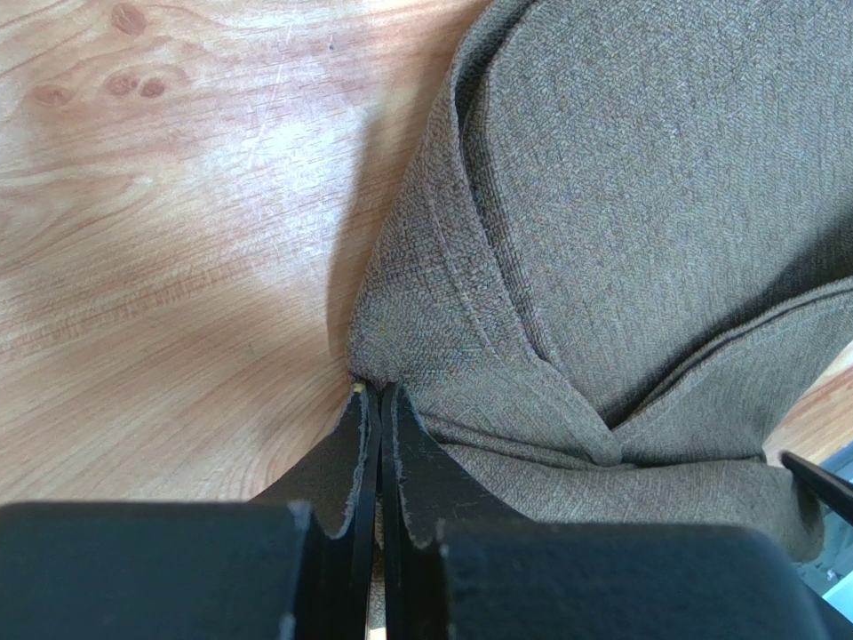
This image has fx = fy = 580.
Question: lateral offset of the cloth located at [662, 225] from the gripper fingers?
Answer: Best guess: 8.6cm to the right.

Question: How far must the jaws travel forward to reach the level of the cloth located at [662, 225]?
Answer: It's 5.7cm.

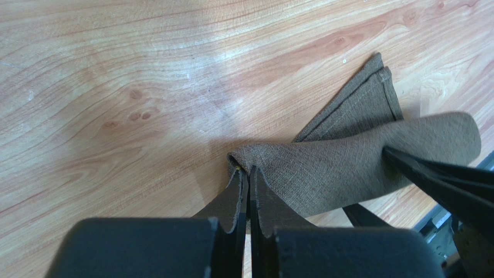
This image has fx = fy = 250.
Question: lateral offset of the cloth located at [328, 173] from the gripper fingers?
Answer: Best guess: 5.5cm to the right.

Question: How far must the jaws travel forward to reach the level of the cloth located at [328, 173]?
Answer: It's 1.4cm.

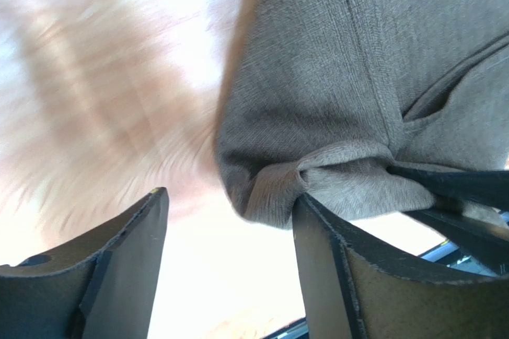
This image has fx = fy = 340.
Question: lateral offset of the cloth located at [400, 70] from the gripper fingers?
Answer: Best guess: 9.4cm to the right.

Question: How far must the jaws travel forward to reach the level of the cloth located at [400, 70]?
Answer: It's 7.6cm.

